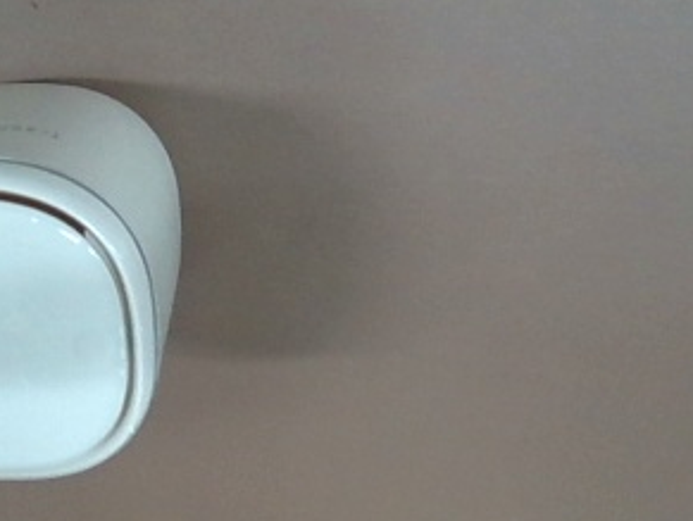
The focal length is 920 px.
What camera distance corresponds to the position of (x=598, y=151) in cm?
45.1

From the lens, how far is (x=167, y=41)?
422 millimetres

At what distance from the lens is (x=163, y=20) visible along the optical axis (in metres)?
0.42

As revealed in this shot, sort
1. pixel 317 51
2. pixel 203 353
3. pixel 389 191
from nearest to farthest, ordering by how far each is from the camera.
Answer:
1. pixel 317 51
2. pixel 389 191
3. pixel 203 353

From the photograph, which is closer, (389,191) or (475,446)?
(389,191)

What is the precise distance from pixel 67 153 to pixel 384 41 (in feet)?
0.52

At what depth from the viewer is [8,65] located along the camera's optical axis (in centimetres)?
42.4

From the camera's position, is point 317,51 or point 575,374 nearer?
point 317,51

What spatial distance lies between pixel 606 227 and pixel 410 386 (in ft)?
0.44

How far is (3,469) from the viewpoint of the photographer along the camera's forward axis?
13.93 inches

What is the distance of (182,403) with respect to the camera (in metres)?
0.51

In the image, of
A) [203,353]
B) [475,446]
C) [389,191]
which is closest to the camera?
[389,191]

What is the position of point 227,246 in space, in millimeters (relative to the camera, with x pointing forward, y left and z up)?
(466, 60, 6)

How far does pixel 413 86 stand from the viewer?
1.426ft

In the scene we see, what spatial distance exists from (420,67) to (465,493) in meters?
0.25

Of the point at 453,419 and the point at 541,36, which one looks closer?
the point at 541,36

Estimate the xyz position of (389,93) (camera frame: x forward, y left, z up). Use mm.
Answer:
(435, -19, 76)

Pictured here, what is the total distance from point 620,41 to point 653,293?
13.3 centimetres

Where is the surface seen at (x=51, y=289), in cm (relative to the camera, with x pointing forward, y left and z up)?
(32.1, 10.4, -1.0)

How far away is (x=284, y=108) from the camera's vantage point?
437 millimetres

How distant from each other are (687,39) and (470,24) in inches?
3.86

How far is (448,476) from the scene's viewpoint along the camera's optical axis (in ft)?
1.75

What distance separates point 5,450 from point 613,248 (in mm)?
306
